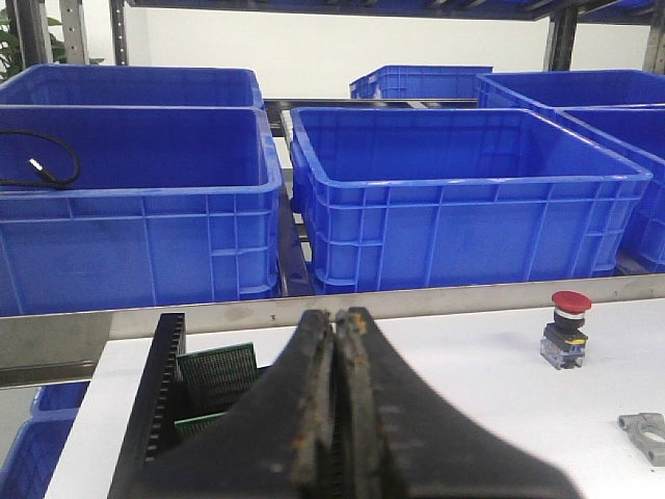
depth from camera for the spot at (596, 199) 633 mm
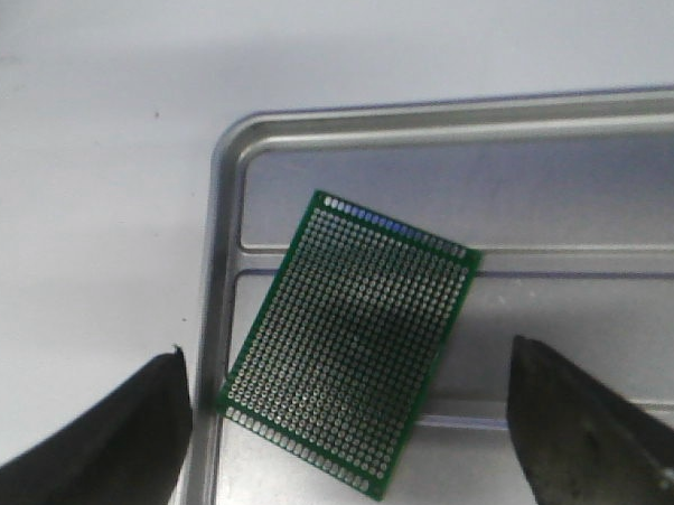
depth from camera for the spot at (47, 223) 216 mm
